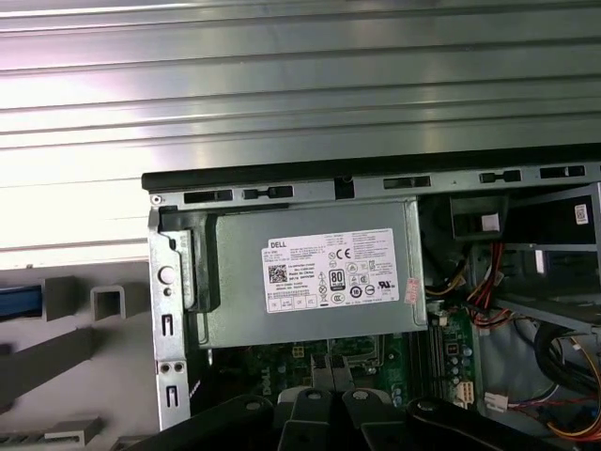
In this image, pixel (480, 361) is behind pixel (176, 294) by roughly 171 mm.
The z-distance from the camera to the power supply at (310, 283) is 216 mm.
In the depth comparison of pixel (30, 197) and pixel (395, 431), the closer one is pixel (395, 431).
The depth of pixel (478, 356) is 364 mm.
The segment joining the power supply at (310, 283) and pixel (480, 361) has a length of 254 mm.
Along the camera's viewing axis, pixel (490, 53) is 389 mm out.
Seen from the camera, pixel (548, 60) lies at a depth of 391 mm.
